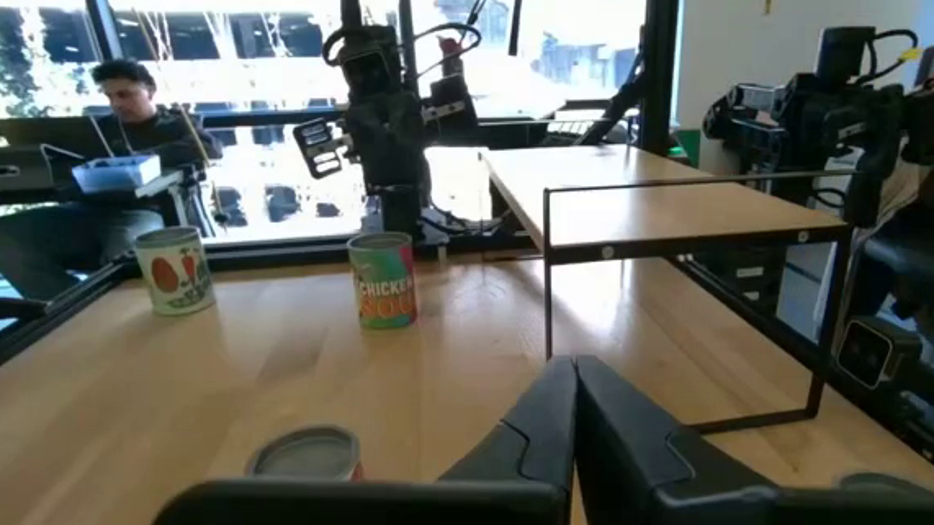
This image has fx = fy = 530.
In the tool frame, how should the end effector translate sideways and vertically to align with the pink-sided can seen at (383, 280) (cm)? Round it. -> 15 cm left, 12 cm down.
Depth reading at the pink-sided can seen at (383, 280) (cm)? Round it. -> 53 cm.
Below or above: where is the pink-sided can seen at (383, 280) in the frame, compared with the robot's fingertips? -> Above.
